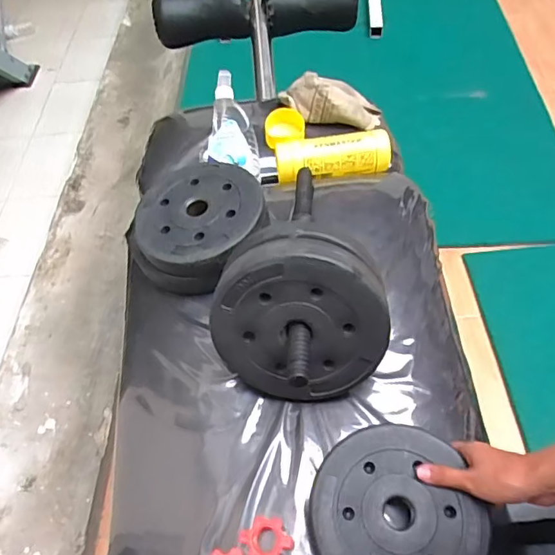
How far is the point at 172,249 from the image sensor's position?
2.099ft

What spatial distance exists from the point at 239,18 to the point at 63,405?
103.2 cm

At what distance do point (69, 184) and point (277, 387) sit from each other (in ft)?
4.56

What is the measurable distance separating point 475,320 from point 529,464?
955mm

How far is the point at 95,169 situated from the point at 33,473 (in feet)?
3.25

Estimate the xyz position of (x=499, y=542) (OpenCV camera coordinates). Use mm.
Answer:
(259, 309, 597)

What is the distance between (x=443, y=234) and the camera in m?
1.92

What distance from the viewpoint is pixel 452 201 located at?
1871 millimetres

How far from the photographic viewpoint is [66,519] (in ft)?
3.54

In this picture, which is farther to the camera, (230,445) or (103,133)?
(103,133)

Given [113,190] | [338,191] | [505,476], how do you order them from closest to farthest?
[505,476], [338,191], [113,190]

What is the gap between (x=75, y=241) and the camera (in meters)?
1.56

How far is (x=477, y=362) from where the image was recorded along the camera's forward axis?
129.0cm

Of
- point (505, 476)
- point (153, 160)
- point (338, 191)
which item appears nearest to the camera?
point (505, 476)

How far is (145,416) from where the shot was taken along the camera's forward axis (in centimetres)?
61.3

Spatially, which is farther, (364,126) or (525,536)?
(364,126)

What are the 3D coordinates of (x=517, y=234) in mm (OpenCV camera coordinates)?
(887, -161, 1890)

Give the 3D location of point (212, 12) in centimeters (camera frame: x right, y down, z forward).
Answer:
(-15.4, -63.0, 121.5)

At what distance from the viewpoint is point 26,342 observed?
1.35 meters

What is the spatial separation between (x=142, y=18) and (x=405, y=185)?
1.92 m

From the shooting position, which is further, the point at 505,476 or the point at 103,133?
the point at 103,133

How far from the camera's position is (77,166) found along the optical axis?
174.6 centimetres

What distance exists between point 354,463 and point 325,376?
0.315 ft
